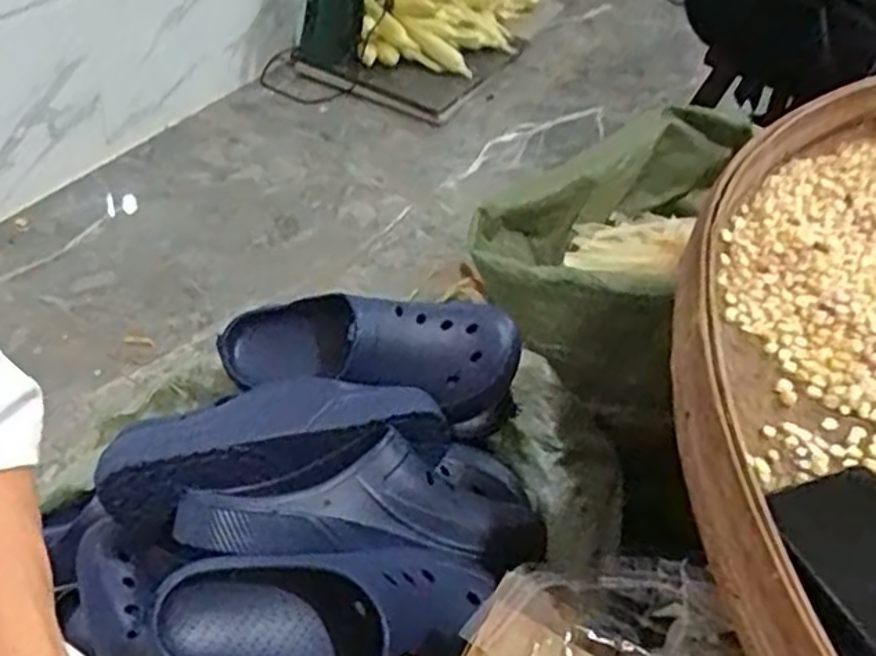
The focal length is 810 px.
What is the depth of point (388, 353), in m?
0.733
